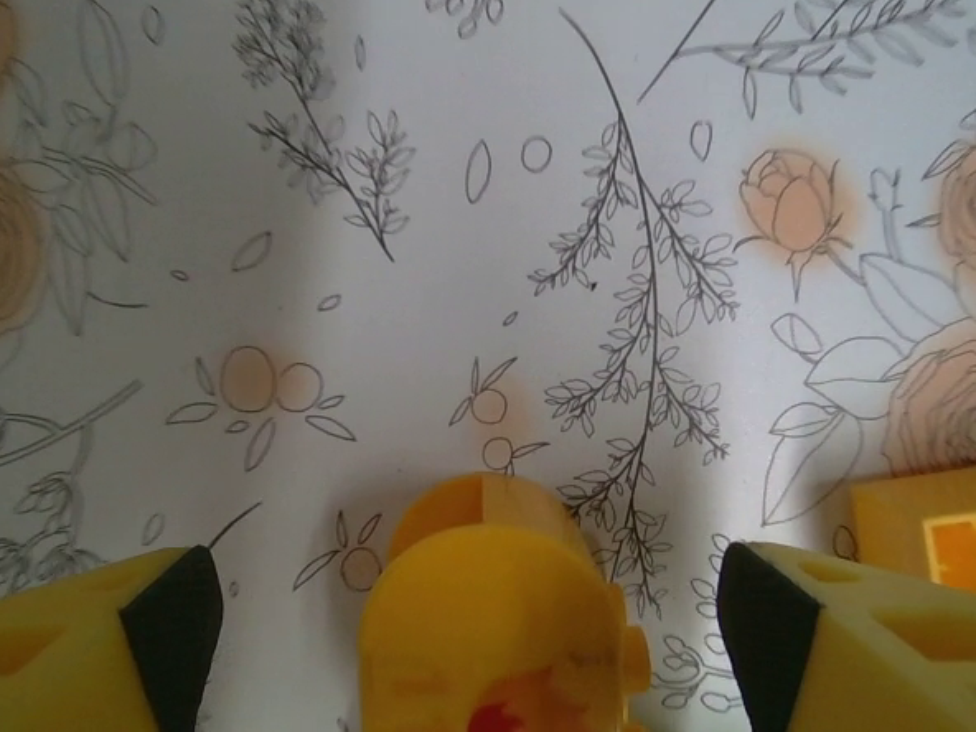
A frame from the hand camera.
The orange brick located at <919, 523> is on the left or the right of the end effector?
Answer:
Right, I think.
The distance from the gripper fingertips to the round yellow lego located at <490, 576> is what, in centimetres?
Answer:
It's 0.5 cm.
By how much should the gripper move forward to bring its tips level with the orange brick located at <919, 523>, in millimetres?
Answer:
7 mm along the approach axis.
